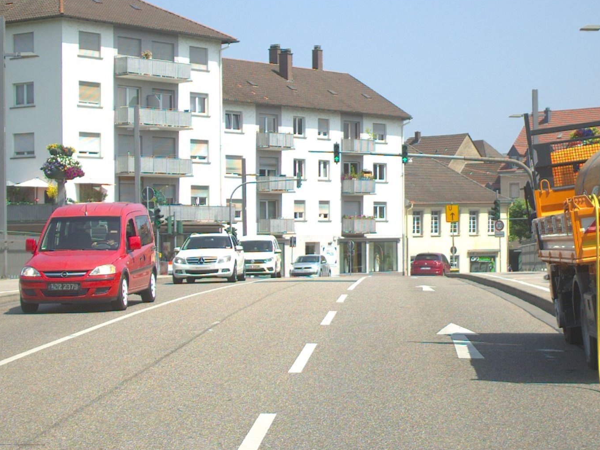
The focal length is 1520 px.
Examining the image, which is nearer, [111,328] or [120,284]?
[111,328]

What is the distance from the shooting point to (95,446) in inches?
375

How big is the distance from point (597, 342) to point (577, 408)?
3059 millimetres

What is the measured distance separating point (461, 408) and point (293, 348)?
5.04 metres

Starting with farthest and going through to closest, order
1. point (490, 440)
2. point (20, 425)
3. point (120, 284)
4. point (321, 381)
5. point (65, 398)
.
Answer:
point (120, 284)
point (321, 381)
point (65, 398)
point (20, 425)
point (490, 440)

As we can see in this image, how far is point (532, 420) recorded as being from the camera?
10819 mm

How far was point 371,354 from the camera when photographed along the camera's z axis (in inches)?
623

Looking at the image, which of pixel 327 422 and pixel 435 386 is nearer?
pixel 327 422

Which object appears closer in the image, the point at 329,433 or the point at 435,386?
the point at 329,433

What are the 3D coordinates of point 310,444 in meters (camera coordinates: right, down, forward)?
(0.06, 1.38, 9.58)

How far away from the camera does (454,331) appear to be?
18677 millimetres

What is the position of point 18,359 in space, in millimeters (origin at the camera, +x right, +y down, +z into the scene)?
(-2849, 1352, 15399)

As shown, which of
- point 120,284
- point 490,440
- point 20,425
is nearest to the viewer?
point 490,440

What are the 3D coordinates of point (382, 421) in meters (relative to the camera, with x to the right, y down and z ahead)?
(0.58, 1.38, 10.74)

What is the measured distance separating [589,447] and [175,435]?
270cm

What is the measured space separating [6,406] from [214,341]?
572 cm

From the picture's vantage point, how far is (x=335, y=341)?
17275mm

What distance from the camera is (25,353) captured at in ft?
53.2

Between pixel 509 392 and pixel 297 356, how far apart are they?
11.4 feet

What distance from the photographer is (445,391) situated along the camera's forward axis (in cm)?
1237

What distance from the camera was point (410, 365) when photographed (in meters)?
14.6

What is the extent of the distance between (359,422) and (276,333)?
7.69 meters

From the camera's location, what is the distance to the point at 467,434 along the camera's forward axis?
10.1m
